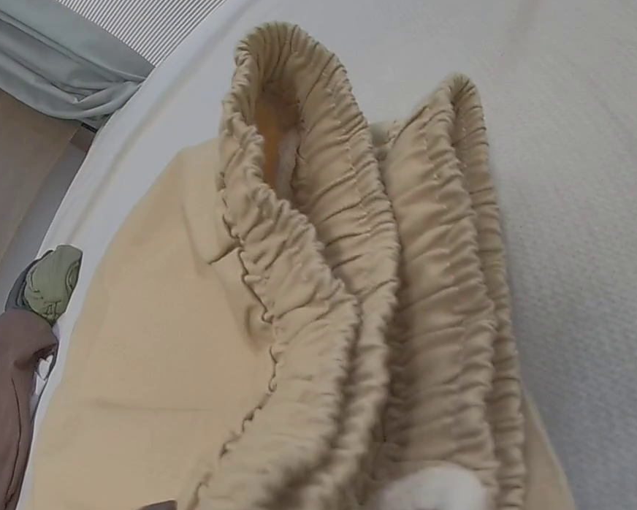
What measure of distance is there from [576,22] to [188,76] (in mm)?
533

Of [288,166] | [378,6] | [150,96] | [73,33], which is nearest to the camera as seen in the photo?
[288,166]

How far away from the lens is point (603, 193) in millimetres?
83

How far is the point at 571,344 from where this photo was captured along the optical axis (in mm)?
71

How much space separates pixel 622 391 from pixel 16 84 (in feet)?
4.885

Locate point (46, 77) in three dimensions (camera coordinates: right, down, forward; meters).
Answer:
(-0.852, -0.591, 1.009)

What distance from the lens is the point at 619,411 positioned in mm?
58

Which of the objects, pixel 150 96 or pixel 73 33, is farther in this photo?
pixel 73 33

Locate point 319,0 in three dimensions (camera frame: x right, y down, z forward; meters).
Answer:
(0.001, -0.233, 0.318)

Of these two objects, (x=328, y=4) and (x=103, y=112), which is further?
(x=103, y=112)

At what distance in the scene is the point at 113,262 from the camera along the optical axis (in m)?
0.198

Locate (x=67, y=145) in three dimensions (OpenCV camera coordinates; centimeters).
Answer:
(-83.2, -38.9, 112.5)

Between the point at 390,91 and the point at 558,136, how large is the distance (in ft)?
0.277

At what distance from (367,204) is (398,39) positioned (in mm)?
140

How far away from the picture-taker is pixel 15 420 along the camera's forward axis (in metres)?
0.317

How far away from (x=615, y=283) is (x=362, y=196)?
63 mm

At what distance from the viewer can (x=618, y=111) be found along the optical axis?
9.0 cm

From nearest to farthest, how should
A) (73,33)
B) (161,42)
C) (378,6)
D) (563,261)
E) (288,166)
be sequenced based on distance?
1. (563,261)
2. (288,166)
3. (378,6)
4. (73,33)
5. (161,42)

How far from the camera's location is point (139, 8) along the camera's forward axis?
1.040 m

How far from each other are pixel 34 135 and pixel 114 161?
0.800 metres

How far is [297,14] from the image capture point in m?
0.334

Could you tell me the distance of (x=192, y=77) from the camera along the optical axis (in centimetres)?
50.4

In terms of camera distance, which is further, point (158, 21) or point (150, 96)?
point (158, 21)
